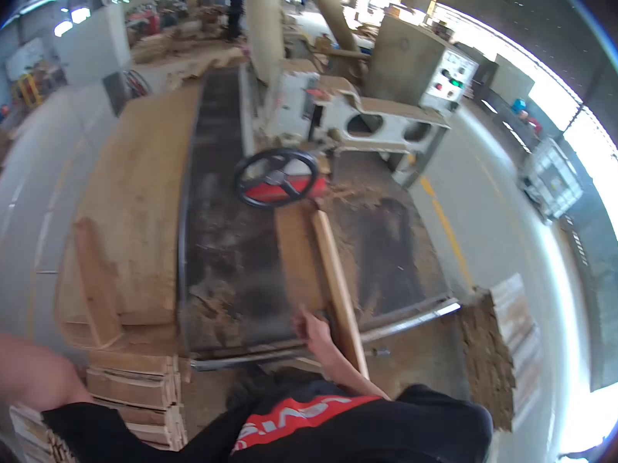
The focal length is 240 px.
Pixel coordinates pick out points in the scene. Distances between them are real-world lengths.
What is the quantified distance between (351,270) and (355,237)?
0.118m

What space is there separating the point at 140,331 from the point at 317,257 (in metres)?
0.569

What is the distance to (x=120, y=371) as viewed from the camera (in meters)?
0.682

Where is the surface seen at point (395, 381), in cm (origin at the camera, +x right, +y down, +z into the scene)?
(60.5, 100.8, 130.5)

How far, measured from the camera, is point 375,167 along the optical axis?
958 mm

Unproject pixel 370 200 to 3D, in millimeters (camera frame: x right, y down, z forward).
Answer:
(226, -113, 854)

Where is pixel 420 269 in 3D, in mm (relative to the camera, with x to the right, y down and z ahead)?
(388, 129, 754)

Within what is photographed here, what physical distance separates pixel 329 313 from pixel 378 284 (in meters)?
0.192

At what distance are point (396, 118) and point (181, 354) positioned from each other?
1019mm

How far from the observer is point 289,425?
220mm

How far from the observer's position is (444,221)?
220.2 centimetres

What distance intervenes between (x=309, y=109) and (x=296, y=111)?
3.7 cm

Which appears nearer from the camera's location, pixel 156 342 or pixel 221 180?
pixel 156 342

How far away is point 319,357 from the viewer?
506 millimetres

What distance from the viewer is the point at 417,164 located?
1.021m

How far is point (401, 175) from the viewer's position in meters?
1.012

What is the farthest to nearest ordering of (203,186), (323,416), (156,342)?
1. (203,186)
2. (156,342)
3. (323,416)

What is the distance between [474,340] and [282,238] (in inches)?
53.29

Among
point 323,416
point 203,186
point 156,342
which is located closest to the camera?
point 323,416

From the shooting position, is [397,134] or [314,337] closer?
[314,337]

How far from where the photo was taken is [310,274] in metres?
0.674

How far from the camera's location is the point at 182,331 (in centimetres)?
55.2

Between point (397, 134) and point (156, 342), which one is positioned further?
point (397, 134)
